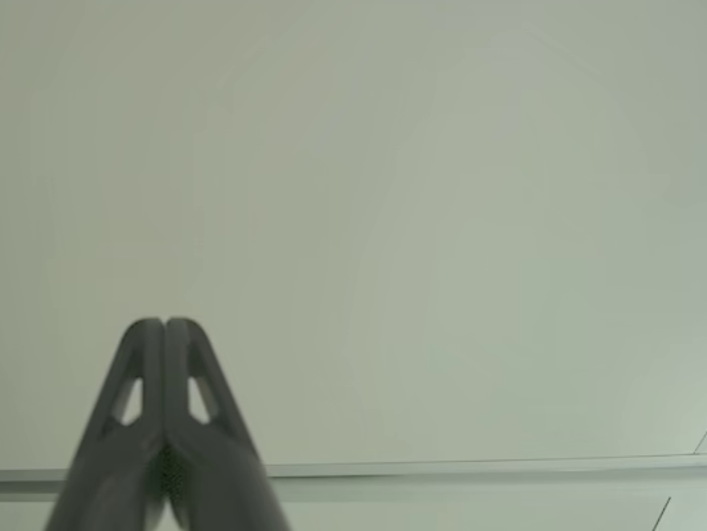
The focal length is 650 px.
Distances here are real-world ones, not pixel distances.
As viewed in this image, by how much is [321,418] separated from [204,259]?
0.287 meters

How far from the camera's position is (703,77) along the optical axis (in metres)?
0.711

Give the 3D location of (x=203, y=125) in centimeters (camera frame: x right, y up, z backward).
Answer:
(-14.4, 13.8, -62.6)

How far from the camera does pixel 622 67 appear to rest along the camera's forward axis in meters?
0.690

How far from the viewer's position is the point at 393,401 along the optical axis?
0.862 m

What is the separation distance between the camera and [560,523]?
3.209 feet

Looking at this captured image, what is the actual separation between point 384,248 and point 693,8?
34.9 cm

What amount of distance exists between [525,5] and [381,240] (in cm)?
25.7

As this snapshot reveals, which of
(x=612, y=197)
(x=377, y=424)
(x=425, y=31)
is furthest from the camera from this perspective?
(x=377, y=424)

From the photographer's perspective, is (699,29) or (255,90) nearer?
(255,90)

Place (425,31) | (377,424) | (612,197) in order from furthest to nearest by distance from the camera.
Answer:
1. (377,424)
2. (612,197)
3. (425,31)

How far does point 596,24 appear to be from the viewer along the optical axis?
66.4 cm

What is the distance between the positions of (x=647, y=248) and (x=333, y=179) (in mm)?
362

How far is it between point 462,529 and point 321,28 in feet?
2.310

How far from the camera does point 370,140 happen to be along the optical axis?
2.212 feet

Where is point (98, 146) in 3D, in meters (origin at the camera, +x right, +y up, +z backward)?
(-0.247, 0.120, -0.609)

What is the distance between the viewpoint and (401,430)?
0.893 meters

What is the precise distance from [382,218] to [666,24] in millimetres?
305

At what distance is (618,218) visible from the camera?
0.776 m

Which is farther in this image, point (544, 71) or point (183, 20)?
point (544, 71)

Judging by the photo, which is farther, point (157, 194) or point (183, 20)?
point (157, 194)

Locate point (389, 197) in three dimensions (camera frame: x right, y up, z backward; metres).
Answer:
(0.035, 0.071, -0.711)

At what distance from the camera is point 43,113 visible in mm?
577
